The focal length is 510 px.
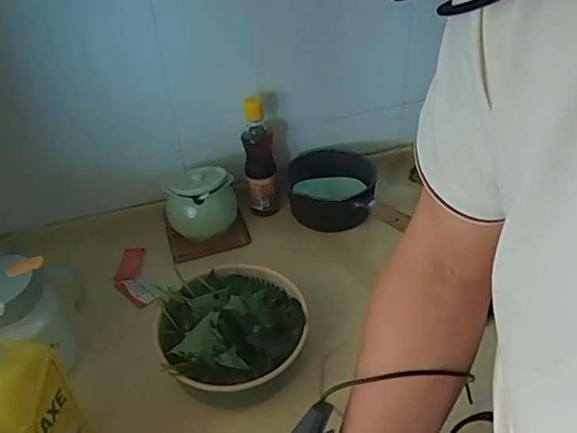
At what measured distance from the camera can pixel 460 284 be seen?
1.444ft

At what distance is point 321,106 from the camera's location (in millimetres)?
986

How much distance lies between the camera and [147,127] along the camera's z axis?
904mm

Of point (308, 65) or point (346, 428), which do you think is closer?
point (346, 428)

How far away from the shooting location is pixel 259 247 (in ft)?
3.02

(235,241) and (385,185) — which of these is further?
(385,185)

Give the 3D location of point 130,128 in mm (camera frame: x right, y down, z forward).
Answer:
(-271, -150, 877)

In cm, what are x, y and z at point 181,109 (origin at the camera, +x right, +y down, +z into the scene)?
(-19.4, -19.2, 92.2)

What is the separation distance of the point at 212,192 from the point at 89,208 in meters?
0.37

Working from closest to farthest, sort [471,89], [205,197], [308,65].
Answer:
1. [471,89]
2. [205,197]
3. [308,65]

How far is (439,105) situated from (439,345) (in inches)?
8.00

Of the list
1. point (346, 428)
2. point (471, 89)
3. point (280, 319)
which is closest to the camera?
point (471, 89)

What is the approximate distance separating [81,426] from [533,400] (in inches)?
19.45

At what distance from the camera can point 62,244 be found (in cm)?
91.2

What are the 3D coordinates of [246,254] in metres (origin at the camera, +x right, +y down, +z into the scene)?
(-0.074, 0.067, 0.912)

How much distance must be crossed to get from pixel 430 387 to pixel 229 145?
785 mm

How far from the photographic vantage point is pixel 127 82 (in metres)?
0.75

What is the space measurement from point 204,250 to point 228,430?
325mm

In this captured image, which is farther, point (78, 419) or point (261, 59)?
point (261, 59)

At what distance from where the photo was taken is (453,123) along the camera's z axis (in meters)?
0.35

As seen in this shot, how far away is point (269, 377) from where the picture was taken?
611mm

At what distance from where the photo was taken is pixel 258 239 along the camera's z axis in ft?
3.03

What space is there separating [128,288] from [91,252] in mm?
174
